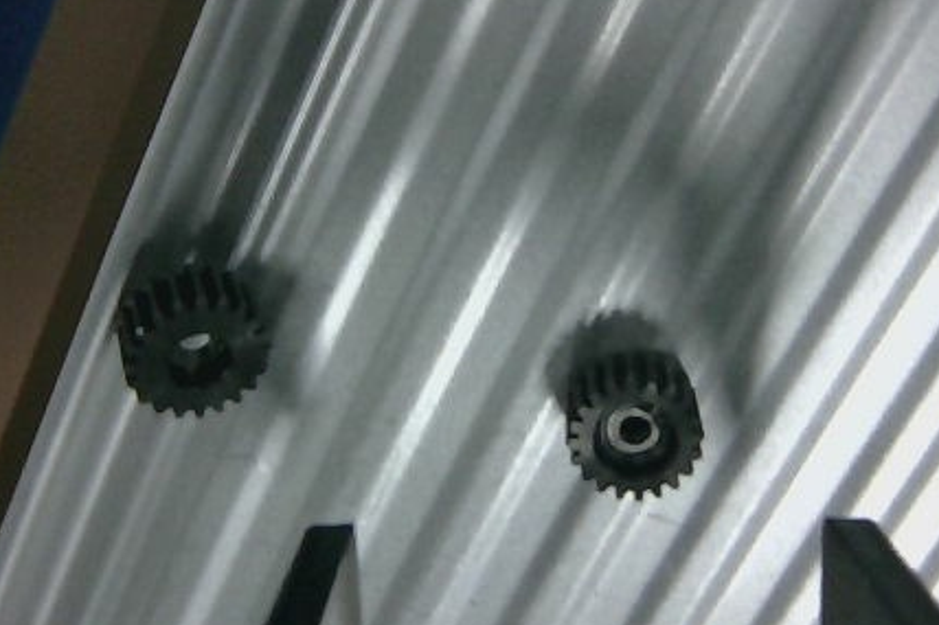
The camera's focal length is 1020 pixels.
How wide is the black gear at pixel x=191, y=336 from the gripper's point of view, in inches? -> 0.8
